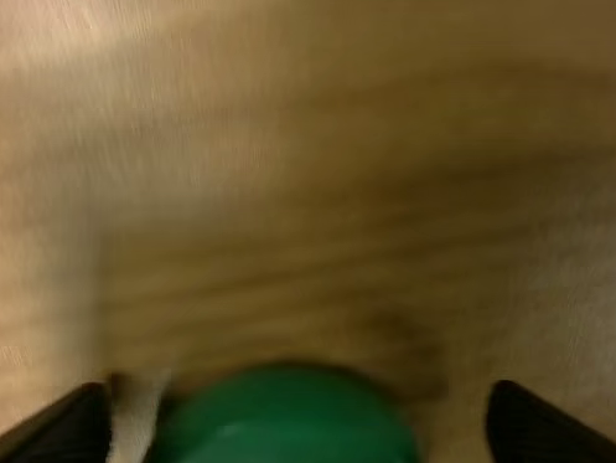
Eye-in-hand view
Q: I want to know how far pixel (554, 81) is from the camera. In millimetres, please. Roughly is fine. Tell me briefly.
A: The depth is 87 millimetres.
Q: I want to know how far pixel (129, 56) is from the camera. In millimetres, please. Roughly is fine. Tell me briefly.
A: Roughly 80 millimetres.
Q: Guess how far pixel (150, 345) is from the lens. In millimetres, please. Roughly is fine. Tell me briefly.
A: 93 millimetres.
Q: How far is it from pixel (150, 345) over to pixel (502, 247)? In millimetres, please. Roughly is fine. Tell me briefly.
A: My estimate is 70 millimetres.
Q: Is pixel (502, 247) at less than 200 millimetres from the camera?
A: yes
